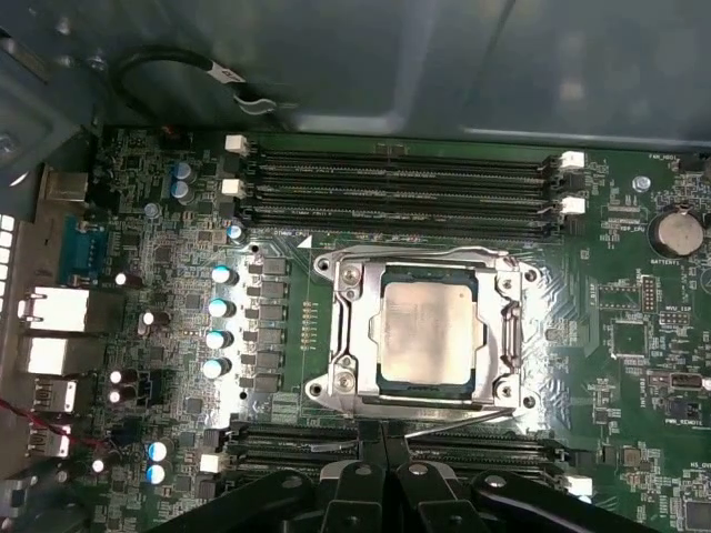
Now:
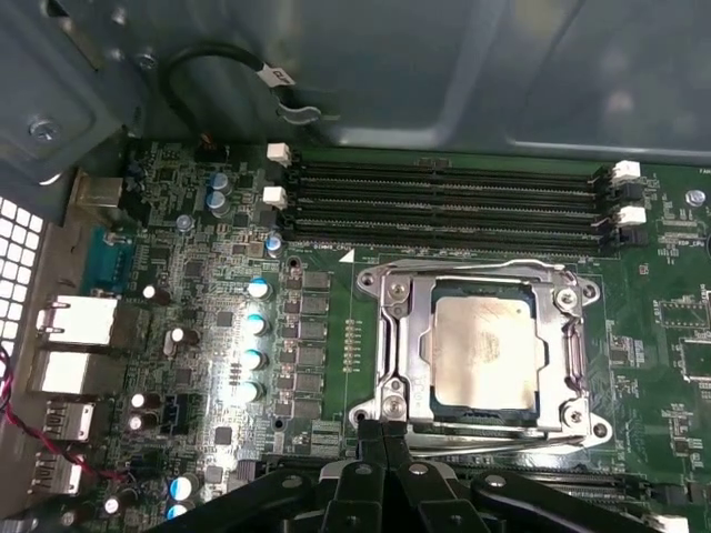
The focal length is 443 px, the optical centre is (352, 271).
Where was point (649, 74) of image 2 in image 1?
[586, 75]
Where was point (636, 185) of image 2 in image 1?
[578, 176]
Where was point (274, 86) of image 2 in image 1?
[226, 82]
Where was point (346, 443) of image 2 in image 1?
[302, 412]
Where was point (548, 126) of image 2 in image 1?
[498, 116]
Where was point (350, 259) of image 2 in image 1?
[308, 245]
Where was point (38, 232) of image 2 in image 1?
[10, 230]
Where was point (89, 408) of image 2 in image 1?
[72, 384]
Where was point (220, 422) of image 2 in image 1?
[191, 394]
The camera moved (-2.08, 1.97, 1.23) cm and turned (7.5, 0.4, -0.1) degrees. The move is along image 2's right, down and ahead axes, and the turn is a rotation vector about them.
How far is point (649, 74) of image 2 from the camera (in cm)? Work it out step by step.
In image 1: (586, 75)
Lens distortion: small
Without the rotation = (586, 75) rotated by (-7.5, -0.4, 0.1) degrees = (572, 142)
Shift in x = 572 - 649 = -77 px
Pixels from centre = 572 - 352 = 220 px
Depth = (focal length * move right - pixels from centre * move ahead) / shift = (443 * (-2.08) - 220 * 1.23) / (-77) = (-921.44 - 270.6) / (-77) = -1192.04 / (-77) = 15.5 cm
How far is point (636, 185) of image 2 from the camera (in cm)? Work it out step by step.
In image 1: (578, 176)
Lens distortion: small
Without the rotation = (578, 176) rotated by (-7.5, -0.4, 0.1) degrees = (570, 236)
Shift in x = 570 - 636 = -66 px
Pixels from centre = 570 - 352 = 218 px
Depth = (focal length * move right - pixels from centre * move ahead) / shift = (443 * (-2.08) - 218 * 1.23) / (-66) = (-921.44 - 268.14) / (-66) = -1189.58 / (-66) = 18.0 cm
